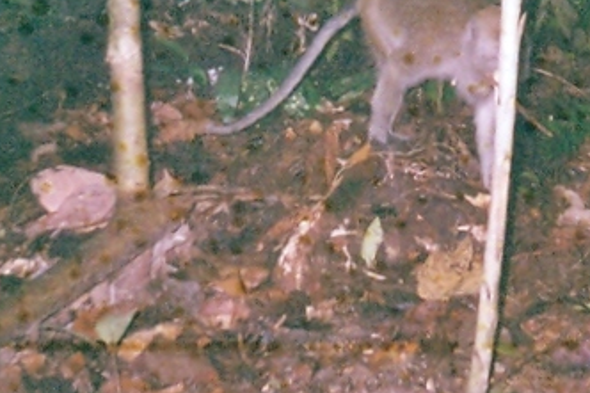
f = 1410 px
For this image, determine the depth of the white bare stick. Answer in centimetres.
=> 173 centimetres
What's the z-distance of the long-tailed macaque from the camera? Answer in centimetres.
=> 247 centimetres
